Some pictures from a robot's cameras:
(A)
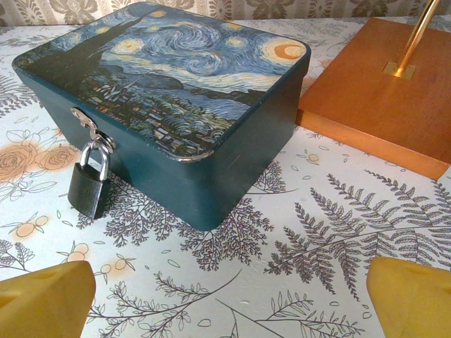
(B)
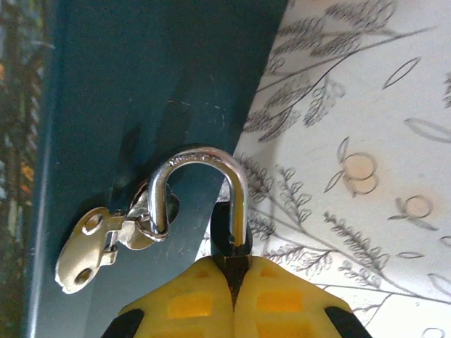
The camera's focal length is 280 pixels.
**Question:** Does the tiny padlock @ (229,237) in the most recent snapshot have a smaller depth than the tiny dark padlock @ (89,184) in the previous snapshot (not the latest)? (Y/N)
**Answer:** Y

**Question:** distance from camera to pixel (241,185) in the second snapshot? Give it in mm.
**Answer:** 84

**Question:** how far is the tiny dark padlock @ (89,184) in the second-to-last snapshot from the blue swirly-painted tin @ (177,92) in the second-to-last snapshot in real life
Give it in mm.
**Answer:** 85

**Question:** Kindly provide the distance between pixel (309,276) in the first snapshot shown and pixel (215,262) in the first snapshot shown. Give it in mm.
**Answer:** 56

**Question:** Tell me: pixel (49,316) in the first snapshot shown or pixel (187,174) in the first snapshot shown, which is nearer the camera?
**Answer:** pixel (49,316) in the first snapshot shown

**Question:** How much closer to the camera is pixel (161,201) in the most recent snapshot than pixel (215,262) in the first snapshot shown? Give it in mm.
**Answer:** 83

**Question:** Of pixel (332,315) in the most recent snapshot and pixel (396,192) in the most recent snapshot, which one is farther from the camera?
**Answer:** pixel (396,192) in the most recent snapshot

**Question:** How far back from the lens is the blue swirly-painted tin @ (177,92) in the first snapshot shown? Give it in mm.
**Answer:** 156

